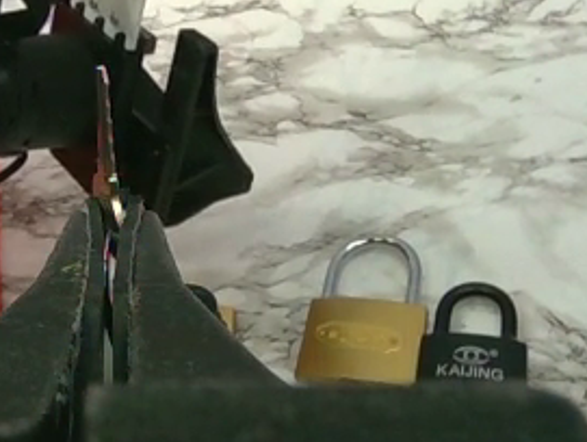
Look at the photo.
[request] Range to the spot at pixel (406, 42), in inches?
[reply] 25.6 inches, roughly.
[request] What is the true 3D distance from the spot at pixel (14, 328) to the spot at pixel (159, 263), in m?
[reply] That's roughly 0.028 metres.
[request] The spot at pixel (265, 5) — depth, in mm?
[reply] Maybe 724 millimetres.
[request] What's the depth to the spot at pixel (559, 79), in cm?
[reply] 59.4 centimetres, roughly.
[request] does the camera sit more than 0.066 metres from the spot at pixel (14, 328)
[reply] yes
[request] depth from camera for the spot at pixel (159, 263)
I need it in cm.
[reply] Roughly 11.6 centimetres.
